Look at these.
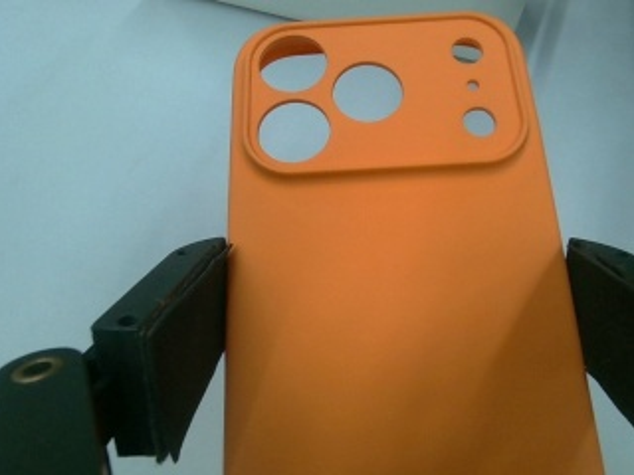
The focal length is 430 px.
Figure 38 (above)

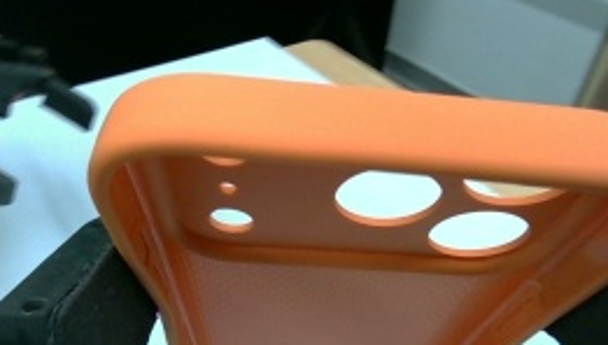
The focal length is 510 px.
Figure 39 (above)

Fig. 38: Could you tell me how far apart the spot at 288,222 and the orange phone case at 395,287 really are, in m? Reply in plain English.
The distance from the spot at 288,222 to the orange phone case at 395,287 is 0.025 metres.
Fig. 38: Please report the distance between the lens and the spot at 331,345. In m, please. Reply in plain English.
From where the picture was taken, the spot at 331,345 is about 0.080 metres away.
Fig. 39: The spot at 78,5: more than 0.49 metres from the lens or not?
yep
